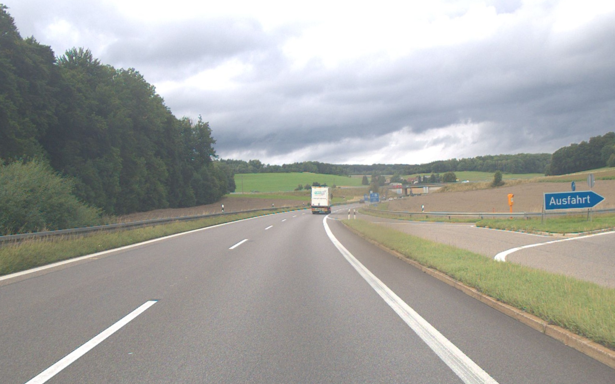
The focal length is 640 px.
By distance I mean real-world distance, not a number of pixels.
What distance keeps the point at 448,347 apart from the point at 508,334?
1148 mm

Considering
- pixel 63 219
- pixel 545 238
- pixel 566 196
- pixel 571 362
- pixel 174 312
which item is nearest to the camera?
pixel 571 362

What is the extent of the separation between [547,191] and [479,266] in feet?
79.6

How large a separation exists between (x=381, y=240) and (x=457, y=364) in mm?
17891

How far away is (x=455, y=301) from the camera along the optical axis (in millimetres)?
10162

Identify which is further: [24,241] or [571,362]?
[24,241]

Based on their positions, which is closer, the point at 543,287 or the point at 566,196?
the point at 543,287

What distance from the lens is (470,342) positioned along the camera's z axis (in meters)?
7.20

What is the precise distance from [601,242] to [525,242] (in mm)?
3018

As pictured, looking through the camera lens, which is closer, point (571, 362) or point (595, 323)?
point (571, 362)

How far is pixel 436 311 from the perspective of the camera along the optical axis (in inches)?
371

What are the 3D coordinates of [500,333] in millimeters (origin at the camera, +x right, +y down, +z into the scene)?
(2368, 1649, 7764)

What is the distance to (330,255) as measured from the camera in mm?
19647

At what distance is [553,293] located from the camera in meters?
9.20

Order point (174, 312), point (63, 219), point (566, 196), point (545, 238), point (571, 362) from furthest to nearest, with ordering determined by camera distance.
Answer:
point (566, 196), point (545, 238), point (63, 219), point (174, 312), point (571, 362)

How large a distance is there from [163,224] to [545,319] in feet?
85.8

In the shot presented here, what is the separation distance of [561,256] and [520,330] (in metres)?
12.1

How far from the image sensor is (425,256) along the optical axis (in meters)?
15.8

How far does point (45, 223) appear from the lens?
734 inches

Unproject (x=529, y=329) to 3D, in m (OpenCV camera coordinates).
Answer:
(2.79, 1.65, 7.95)

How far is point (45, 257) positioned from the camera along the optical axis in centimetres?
1626

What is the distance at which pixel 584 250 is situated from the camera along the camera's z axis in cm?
2125

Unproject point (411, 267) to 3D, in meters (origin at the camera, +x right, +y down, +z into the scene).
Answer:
(2.58, 1.79, 15.68)
